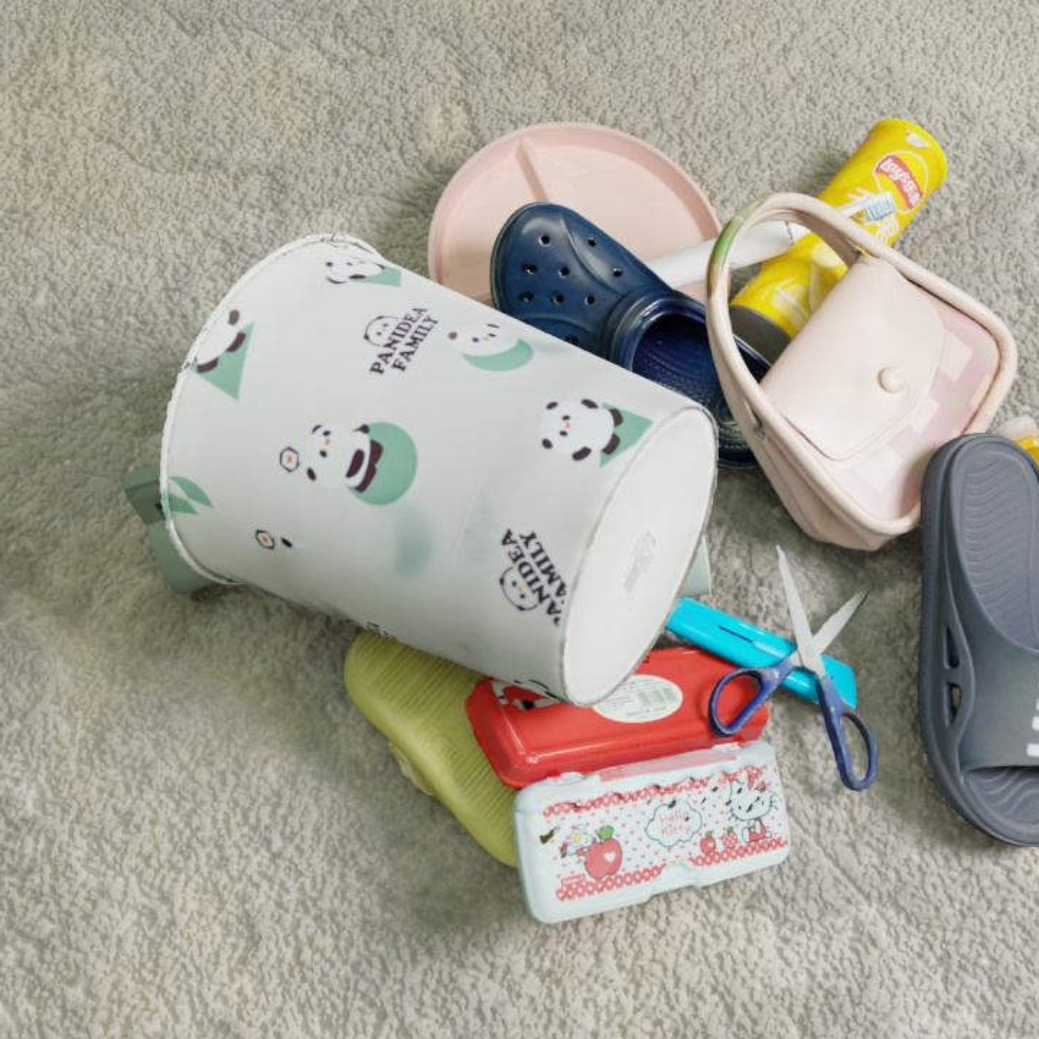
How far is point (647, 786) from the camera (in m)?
0.791
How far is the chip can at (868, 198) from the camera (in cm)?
100.7
